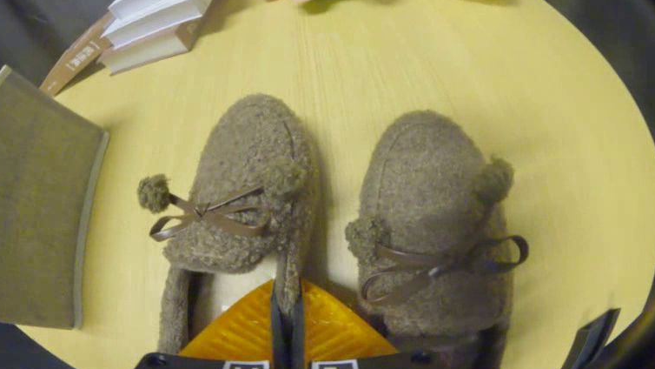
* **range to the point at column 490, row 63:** 9 inches
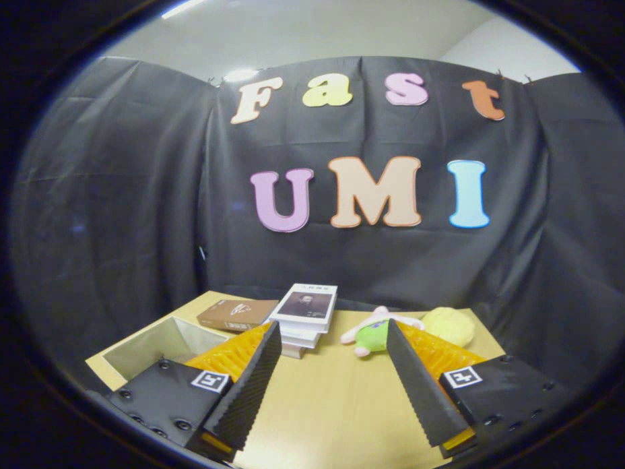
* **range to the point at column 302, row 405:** 13 inches
